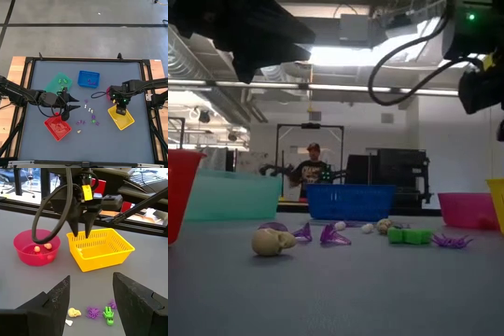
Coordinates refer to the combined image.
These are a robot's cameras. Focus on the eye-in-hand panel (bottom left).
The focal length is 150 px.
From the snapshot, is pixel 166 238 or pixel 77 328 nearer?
pixel 77 328

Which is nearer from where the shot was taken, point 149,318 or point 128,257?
point 149,318

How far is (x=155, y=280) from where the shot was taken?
15.69 inches

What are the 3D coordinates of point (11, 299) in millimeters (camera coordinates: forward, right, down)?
(289, -145, 95)

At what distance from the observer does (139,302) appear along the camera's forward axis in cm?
7.0

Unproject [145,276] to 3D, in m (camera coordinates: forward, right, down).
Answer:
(0.404, 0.160, 0.065)

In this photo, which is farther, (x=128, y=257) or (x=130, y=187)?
(x=130, y=187)

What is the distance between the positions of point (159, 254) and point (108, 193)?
1.736 ft

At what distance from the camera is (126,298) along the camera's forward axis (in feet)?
0.273

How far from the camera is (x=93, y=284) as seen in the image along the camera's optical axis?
1.167 ft

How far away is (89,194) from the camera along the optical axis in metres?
0.290

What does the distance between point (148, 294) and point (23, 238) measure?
1.282 ft

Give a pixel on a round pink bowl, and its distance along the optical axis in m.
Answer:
(37,248), 0.401 m

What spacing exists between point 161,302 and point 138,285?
0.058ft

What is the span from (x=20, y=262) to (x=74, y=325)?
0.679 ft

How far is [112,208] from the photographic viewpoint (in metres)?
0.292

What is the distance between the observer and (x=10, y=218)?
1.761 feet

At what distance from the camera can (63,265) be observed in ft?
1.273
